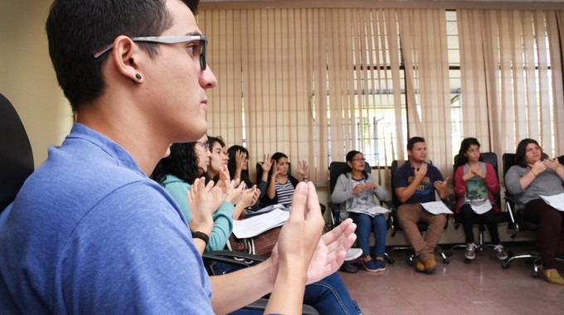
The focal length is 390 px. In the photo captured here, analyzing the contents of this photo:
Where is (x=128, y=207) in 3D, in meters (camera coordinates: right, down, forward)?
(-0.16, 0.05, 0.41)

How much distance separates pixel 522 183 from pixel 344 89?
2163mm

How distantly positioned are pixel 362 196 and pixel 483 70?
2341mm

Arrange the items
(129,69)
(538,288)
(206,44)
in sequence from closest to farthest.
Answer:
(129,69) → (206,44) → (538,288)

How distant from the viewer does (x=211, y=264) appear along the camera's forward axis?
1478 millimetres

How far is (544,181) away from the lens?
12.8ft

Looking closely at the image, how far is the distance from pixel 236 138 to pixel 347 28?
1.95 meters

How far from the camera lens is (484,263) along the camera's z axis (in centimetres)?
398

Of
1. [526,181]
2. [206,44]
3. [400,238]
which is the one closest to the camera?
[206,44]

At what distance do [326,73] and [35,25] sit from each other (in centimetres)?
326

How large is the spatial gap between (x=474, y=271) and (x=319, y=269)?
11.2 feet

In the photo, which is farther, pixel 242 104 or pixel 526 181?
pixel 242 104

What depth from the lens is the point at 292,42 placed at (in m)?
4.83

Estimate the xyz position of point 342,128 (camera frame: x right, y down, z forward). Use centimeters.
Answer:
(74, -36, 474)

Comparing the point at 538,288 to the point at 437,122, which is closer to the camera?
the point at 538,288

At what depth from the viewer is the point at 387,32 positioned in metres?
4.88

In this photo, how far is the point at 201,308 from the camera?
411 millimetres

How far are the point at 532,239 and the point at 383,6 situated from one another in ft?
11.3

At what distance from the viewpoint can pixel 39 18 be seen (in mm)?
2270

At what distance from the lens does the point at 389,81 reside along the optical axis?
15.9ft

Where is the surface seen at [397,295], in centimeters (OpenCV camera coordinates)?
(89, 106, 298)

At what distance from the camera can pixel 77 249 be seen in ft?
1.29
